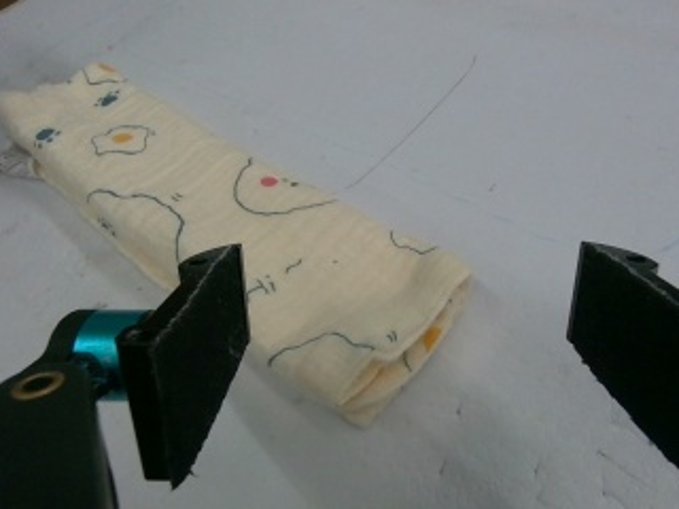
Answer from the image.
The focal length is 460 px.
From the viewpoint of this photo, the surface at (459, 164) is 215 mm away.
Measured from the camera, the surface at (361, 119) is 249 mm away.
The distance from the surface at (168, 391) to the surface at (652, 418) is 80 mm.
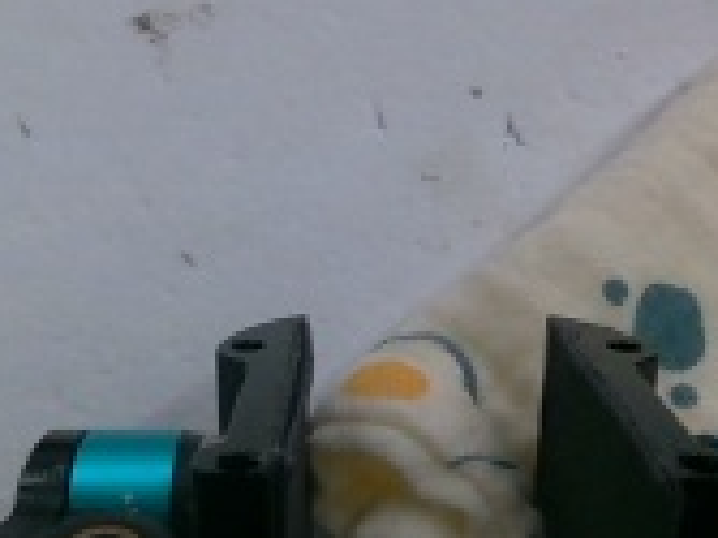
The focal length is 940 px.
From the viewpoint of this photo, the surface at (599, 510) is 78 mm away.
Measured from the camera, the surface at (376, 62) is 151 mm away.
The distance from the surface at (681, 269) to the surface at (578, 83) is 49 mm.
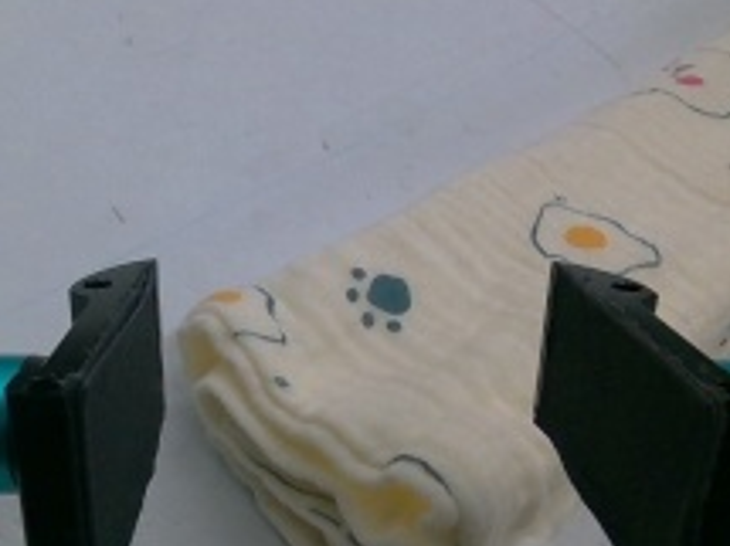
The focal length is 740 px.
From the viewpoint of this photo, the surface at (541, 459) is 136 mm away.
Measured from the camera, the surface at (378, 110) is 235 mm away.
The distance from the surface at (677, 147) to the surface at (500, 391) is 116 mm.
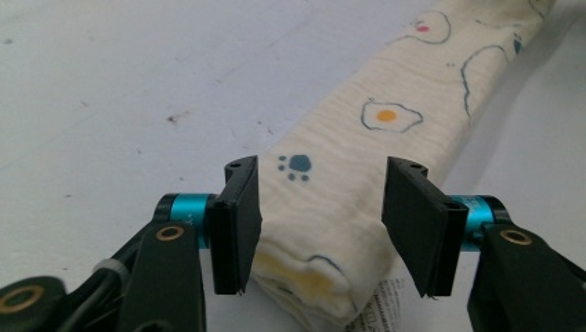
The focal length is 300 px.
From the viewpoint of this photo, the surface at (458, 83) is 169 mm away.
Measured from the camera, the surface at (454, 50) is 190 mm away.
The distance from the surface at (328, 61) to the surface at (32, 162) is 188 mm.
